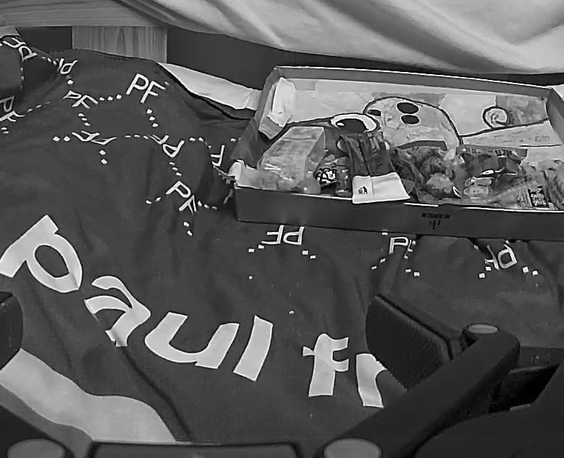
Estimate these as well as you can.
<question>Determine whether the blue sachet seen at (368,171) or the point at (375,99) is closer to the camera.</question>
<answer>the blue sachet seen at (368,171)</answer>
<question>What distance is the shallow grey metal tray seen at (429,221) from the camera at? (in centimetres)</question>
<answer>43.3cm</answer>
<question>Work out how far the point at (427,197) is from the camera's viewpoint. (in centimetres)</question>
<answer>44.9cm</answer>
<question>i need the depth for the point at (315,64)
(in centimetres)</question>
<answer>64.0cm</answer>
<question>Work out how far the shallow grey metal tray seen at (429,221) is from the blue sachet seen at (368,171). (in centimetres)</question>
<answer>6.8cm</answer>
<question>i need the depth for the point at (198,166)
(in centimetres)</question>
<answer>48.7cm</answer>
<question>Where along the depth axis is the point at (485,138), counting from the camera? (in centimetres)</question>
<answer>56.0cm</answer>
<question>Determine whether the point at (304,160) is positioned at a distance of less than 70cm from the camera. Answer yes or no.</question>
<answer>yes</answer>
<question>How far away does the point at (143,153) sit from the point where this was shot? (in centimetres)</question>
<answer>45.8cm</answer>
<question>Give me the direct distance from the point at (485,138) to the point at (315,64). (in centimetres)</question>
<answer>22.7cm</answer>
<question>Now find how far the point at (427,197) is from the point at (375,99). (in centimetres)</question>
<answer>21.1cm</answer>
